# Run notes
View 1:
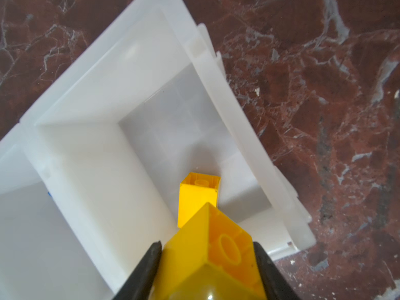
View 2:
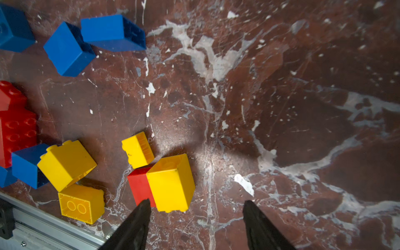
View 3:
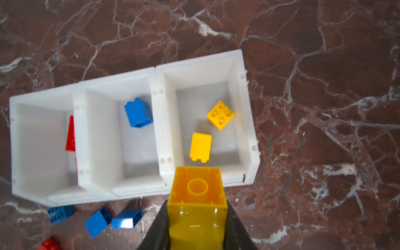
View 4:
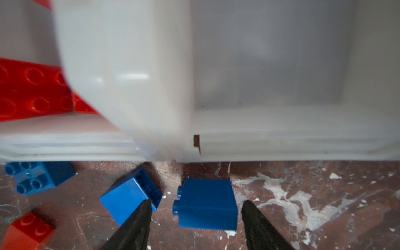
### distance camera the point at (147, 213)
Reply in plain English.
8.8 centimeters, roughly.

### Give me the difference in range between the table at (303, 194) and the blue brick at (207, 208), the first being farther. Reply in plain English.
Around 2.5 centimeters deeper.

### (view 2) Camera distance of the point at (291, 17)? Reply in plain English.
Estimated at 10.9 centimeters.

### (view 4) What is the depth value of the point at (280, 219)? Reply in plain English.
Approximately 12.2 centimeters.

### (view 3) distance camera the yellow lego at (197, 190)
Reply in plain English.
Depth: 8.7 centimeters.

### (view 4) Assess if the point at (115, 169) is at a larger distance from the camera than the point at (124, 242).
yes

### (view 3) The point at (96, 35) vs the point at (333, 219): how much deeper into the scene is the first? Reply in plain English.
Estimated 7.1 centimeters.

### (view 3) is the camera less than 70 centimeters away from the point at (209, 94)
yes

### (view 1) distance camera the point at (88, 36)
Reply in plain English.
About 17.8 centimeters from the camera.

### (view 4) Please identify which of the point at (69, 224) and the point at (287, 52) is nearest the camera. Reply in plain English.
Pretty sure it's the point at (287, 52).

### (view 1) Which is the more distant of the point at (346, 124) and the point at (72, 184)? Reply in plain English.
The point at (346, 124) sits farther back.

